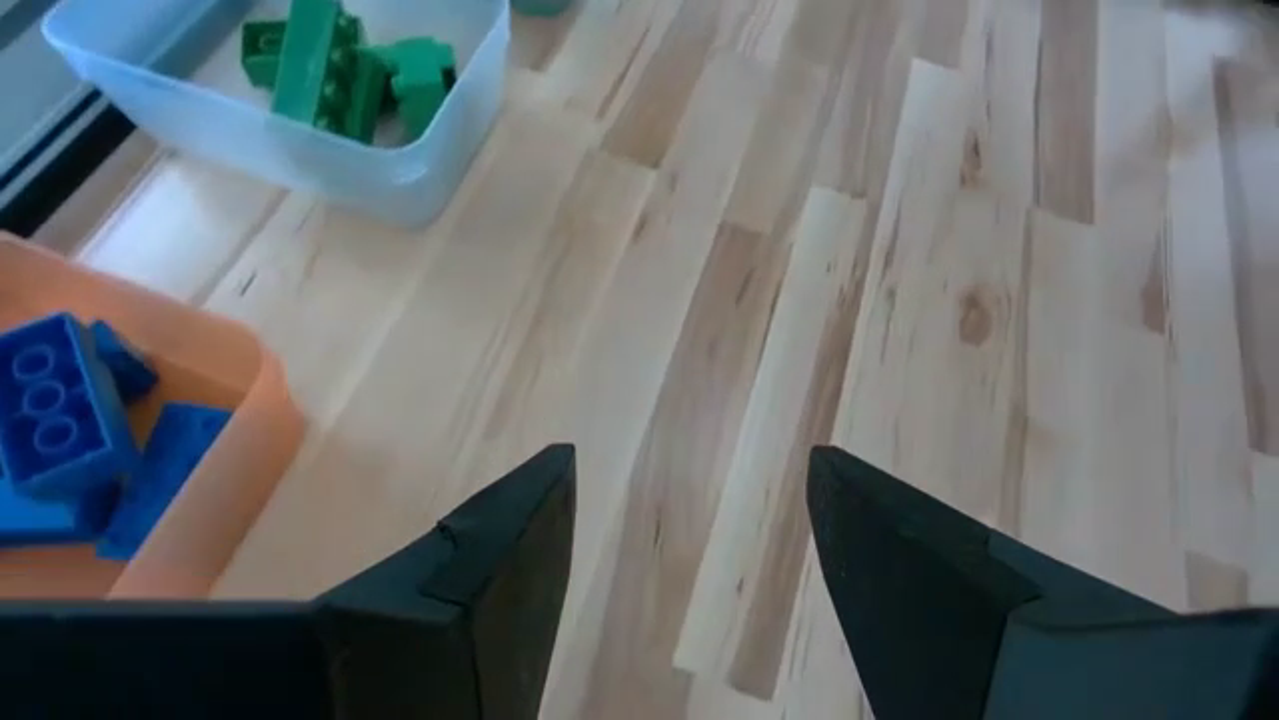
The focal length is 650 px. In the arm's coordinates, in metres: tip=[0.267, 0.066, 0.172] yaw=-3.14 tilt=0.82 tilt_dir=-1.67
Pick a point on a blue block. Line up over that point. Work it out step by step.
Blue block: pixel (68, 449)
Where the gripper would land: (625, 609)
Offset right in the picture ≈ -0.202 m
Offset up in the picture ≈ 0.043 m
Picture right, in the arm's axes = (cos(yaw), sin(yaw)) = (cos(-3.14), sin(-3.14)) = (-1.000, -0.002)
Picture up, in the arm's axes = (-sin(yaw), cos(yaw)) = (0.002, -1.000)
Move = offset right × picture right + offset up × picture up = -0.202 × (-1.000, -0.002) + 0.043 × (0.002, -1.000) = (0.202, -0.043) m
Target = tip + move = (0.267, 0.066) + (0.202, -0.043) = (0.469, 0.023) m
Length of the move = √(0.202² + (-0.043)²) = 0.207 m
Lined up to begin with (within 0.02 m)? 0.207 ≥ 0.02, so no
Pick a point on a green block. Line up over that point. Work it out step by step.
Green block: pixel (264, 33)
Where the gripper would land: (625, 609)
Offset right in the picture ≈ -0.206 m
Offset up in the picture ≈ 0.291 m
Picture right, in the arm's axes = (cos(yaw), sin(yaw)) = (cos(-3.14), sin(-3.14)) = (-1.000, -0.002)
Picture up, in the arm's axes = (-sin(yaw), cos(yaw)) = (0.002, -1.000)
Move = offset right × picture right + offset up × picture up = -0.206 × (-1.000, -0.002) + 0.291 × (0.002, -1.000) = (0.207, -0.291) m
Target = tip + move = (0.267, 0.066) + (0.207, -0.291) = (0.474, -0.225) m
Length of the move = √(0.207² + (-0.291)²) = 0.357 m
Lined up to begin with (within 0.02 m)? 0.357 ≥ 0.02, so no
